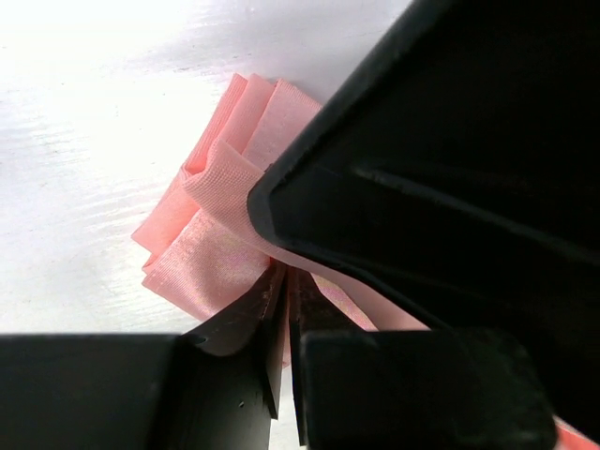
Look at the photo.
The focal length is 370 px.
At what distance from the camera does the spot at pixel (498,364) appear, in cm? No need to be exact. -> About 3 cm
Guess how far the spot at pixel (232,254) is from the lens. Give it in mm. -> About 133 mm
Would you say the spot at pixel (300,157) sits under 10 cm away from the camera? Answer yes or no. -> Yes
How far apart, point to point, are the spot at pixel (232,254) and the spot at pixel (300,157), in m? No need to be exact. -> About 0.08 m
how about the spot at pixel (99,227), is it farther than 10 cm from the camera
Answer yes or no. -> Yes
